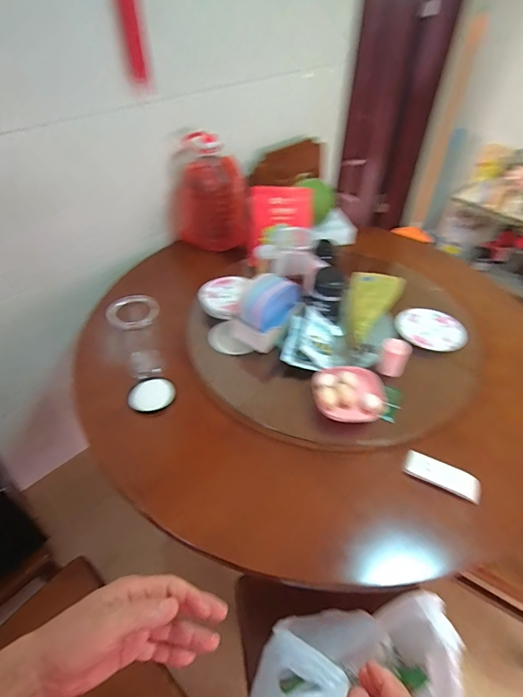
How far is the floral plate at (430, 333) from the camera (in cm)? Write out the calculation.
Opposite edges: (394, 321), (468, 339)
Real size ≈ 20.1 cm
Size in pixels = √((468 − 394)² + (339 − 321)²) = 76 px
Focal length ≈ 400 px
Distance = focal length × real size / size in pixels = 400 × 20.1 / 76 = 105.8 cm
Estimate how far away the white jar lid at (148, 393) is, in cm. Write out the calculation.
Opposite edges: (127, 396), (175, 396)
Real size ≈ 11.1 cm
Size in pixels = 175 − 127 = 48 px
Distance = focal length × real size / size in pixels = 400 × 11.1 / 48 = 92.5 cm
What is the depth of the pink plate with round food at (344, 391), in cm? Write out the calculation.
Opposite edges: (313, 395), (385, 395)
Real size ≈ 16.2 cm
Size in pixels = 385 − 313 = 72 px
Distance = focal length × real size / size in pixels = 400 × 16.2 / 72 = 90.0 cm
